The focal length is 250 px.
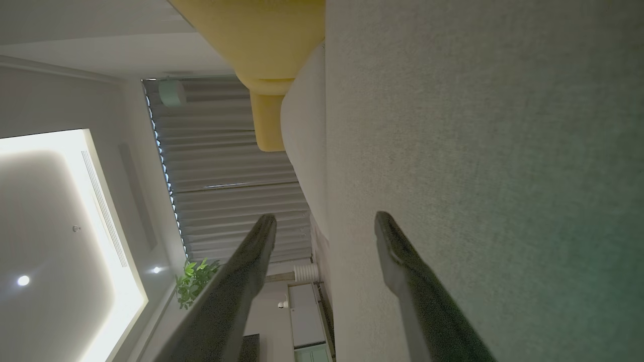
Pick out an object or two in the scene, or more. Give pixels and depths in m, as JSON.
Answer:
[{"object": "green plant", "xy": [193, 281], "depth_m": 3.248}, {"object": "lit ceiling panel", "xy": [56, 225], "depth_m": 2.192}]

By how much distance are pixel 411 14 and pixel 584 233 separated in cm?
13.8

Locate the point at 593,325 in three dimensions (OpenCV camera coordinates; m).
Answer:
(0.087, 0.040, 0.074)

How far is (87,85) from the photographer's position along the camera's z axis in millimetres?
2536

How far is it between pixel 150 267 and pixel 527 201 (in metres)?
4.27

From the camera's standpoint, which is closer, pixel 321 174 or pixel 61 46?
pixel 321 174

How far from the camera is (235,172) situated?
3755mm

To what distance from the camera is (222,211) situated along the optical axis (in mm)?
3921

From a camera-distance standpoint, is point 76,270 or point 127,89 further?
point 127,89

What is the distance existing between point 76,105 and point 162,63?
1013mm

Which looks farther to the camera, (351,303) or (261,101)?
(261,101)

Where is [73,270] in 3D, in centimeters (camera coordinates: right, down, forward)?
(-245.5, 68.2, 233.9)

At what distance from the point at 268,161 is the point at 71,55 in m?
2.36

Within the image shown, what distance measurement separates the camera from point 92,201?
261.8 centimetres

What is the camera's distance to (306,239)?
4.32m

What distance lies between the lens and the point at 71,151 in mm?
2415

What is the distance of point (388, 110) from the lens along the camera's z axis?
17.6cm

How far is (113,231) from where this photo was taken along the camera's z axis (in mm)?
2751
